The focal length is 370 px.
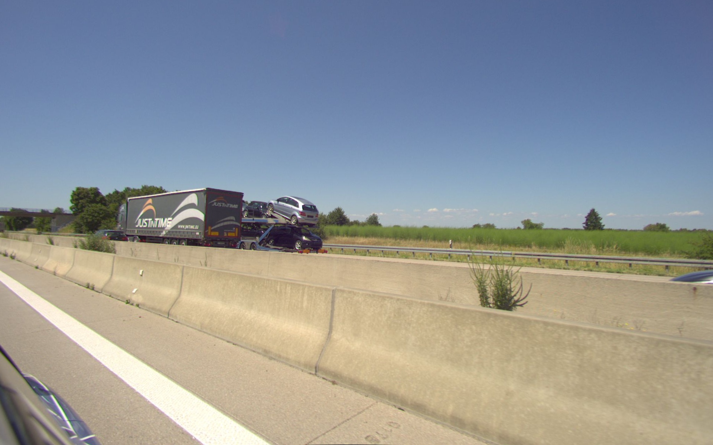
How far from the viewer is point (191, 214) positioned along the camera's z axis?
23.7 m

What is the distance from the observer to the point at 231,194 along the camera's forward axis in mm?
21417

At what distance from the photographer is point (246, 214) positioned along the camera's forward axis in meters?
22.2

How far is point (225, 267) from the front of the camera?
30.6ft

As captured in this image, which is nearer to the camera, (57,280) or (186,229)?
(57,280)

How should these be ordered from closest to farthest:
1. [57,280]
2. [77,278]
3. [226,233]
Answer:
[77,278]
[57,280]
[226,233]

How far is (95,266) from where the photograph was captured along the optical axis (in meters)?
9.19

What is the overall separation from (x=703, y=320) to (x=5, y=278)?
50.9 feet

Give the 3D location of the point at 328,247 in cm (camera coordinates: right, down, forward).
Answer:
(-138, 154, 2264)

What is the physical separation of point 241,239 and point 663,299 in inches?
813

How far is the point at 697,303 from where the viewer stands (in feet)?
11.9

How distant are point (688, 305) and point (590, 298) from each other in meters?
0.82

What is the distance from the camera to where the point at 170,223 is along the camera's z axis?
25587 mm

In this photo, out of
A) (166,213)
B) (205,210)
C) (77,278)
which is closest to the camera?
(77,278)

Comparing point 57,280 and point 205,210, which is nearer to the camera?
point 57,280

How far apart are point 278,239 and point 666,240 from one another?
29493mm

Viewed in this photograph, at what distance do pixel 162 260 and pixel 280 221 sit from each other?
43.0 feet

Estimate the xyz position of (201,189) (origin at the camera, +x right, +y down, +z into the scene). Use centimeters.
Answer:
(-929, -193, 2295)

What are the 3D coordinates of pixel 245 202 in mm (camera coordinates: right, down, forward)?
(-6316, -1094, 22177)

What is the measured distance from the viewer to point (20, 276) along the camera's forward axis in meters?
11.4

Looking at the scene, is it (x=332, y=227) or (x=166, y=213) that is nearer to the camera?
(x=332, y=227)

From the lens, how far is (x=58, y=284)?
9679 millimetres

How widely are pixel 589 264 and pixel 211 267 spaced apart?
67.9 feet
